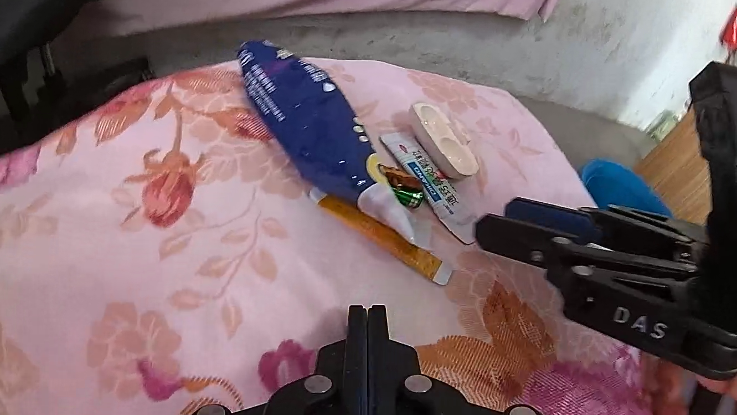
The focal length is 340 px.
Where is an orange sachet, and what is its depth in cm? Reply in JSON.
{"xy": [387, 237], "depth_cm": 14.4}
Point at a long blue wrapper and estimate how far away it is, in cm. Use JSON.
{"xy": [304, 127], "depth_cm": 15.0}
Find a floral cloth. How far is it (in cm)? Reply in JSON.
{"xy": [82, 254], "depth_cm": 9.6}
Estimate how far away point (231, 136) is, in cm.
15.6
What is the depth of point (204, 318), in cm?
10.1
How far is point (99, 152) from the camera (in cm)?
12.9
